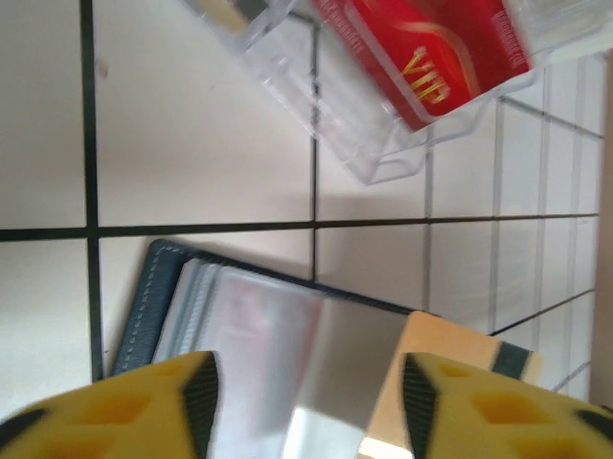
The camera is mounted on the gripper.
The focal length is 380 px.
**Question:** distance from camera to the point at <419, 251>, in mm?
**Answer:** 248 millimetres.

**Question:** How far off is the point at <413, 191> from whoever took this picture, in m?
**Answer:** 0.241 metres.

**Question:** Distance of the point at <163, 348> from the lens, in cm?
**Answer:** 13.7 centimetres.

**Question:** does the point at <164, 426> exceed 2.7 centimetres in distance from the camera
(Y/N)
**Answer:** Y.

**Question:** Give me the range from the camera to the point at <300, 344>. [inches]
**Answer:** 6.8 inches.

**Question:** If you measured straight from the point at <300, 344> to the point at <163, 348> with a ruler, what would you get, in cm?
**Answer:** 6.2 centimetres.

